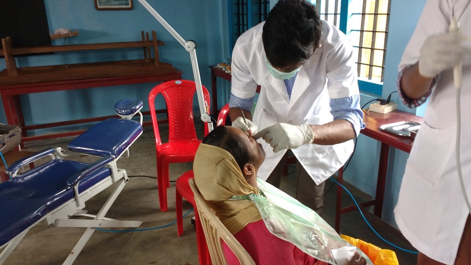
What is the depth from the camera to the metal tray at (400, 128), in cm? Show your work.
Edge pixels: (379, 127), (419, 127)
True size parallel to the image plane ~ 20.4 cm
Apparent size = 419 - 379 = 40 px
Focal length ~ 330 px
Distance = focal length * true size / apparent size = 330 * 20.4 / 40 = 168.3 cm
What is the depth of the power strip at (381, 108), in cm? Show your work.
Edge pixels: (368, 108), (397, 107)
True size parallel to the image plane ~ 17.6 cm
Apparent size = sqrt((397 - 368)**2 + (108 - 107)**2) = 29 px
Distance = focal length * true size / apparent size = 330 * 17.6 / 29 = 200.3 cm
